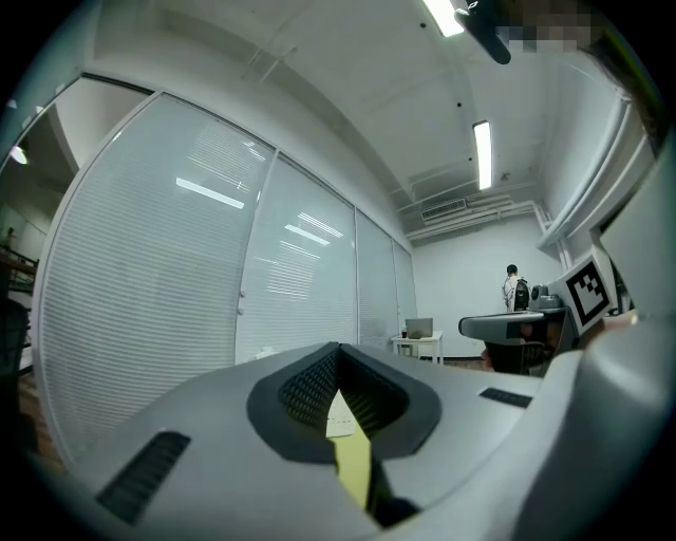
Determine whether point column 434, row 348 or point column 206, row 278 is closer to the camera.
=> Point column 206, row 278.
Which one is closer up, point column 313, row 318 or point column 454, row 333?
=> Point column 313, row 318.
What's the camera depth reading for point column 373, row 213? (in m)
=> 2.35m.
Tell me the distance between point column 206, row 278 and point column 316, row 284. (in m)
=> 0.77m.
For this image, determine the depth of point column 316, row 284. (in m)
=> 1.26m.
